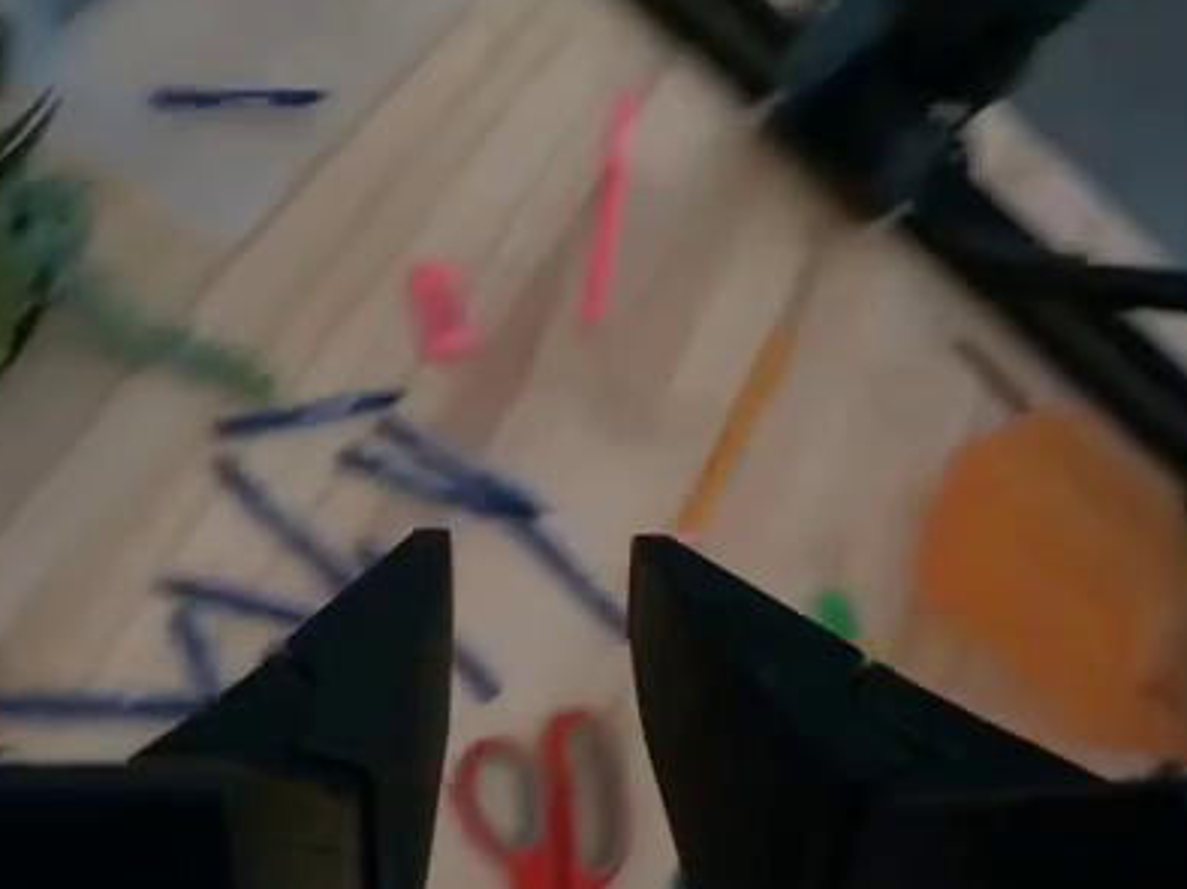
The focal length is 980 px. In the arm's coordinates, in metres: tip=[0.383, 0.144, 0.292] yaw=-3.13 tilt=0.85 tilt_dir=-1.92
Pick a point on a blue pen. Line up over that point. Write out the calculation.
Blue pen: at (357, 405)
Where the gripper would land: (196, 778)
Error right in the picture ≈ 0.052 m
Error up in the picture ≈ 0.159 m
Picture right, in the arm's axes = (cos(yaw), sin(yaw)) = (cos(-3.13), sin(-3.13)) = (-1.000, -0.012)
Picture up, in the arm's axes = (-sin(yaw), cos(yaw)) = (0.012, -1.000)
Move = error right * picture right + error up * picture up = 0.052 * (-1.000, -0.012) + 0.159 * (0.012, -1.000) = (-0.050, -0.160) m
New position = tip + move = (0.383, 0.144) + (-0.050, -0.160) = (0.333, -0.016) m
Length of the move = sqrt((-0.050)^2 + (-0.160)^2) = 0.168 m
Already lined up (within 0.02 m)? 0.168 >= 0.02, so no
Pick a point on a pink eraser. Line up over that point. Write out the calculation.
Pink eraser: at (432, 278)
Where the gripper would land: (196, 778)
Error right in the picture ≈ 0.085 m
Error up in the picture ≈ 0.232 m
Picture right, in the arm's axes = (cos(yaw), sin(yaw)) = (cos(-3.13), sin(-3.13)) = (-1.000, -0.012)
Picture up, in the arm's axes = (-sin(yaw), cos(yaw)) = (0.012, -1.000)
Move = error right * picture right + error up * picture up = 0.085 * (-1.000, -0.012) + 0.232 * (0.012, -1.000) = (-0.082, -0.233) m
New position = tip + move = (0.383, 0.144) + (-0.082, -0.233) = (0.301, -0.089) m
Length of the move = sqrt((-0.082)^2 + (-0.233)^2) = 0.247 m
Already lined up (within 0.02 m)? 0.247 >= 0.02, so no
